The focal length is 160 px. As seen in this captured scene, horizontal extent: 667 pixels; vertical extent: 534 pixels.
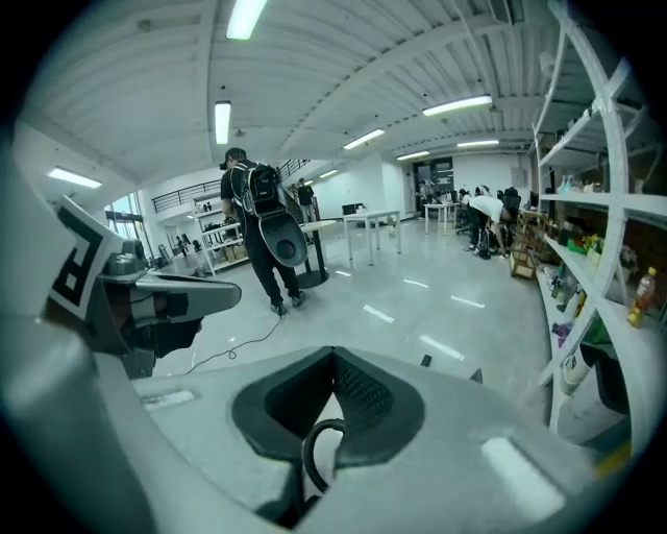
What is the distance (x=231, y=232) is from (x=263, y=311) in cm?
394.7

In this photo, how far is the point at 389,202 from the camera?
5.140 meters

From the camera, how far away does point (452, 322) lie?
102.7 centimetres

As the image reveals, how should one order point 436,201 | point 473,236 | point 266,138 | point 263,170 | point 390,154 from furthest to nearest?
1. point 390,154
2. point 436,201
3. point 266,138
4. point 473,236
5. point 263,170

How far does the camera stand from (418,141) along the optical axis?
390.1 centimetres

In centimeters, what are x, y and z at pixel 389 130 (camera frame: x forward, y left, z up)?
(322.8, -145.4, 366.2)

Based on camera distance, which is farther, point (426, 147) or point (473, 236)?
point (426, 147)

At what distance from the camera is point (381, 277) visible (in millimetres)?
1933

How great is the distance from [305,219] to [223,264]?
2.727 meters

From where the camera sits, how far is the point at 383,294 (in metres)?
1.586

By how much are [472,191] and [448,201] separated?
2311mm

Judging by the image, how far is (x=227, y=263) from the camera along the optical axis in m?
3.322

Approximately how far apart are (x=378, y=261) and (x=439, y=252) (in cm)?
110.9

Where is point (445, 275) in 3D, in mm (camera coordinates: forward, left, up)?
(1695, -1368, -80)

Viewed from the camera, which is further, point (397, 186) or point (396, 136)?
point (397, 186)

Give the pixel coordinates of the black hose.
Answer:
(310, 459)

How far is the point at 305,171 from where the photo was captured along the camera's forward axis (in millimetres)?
5426

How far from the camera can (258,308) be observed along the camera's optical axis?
5.538 feet
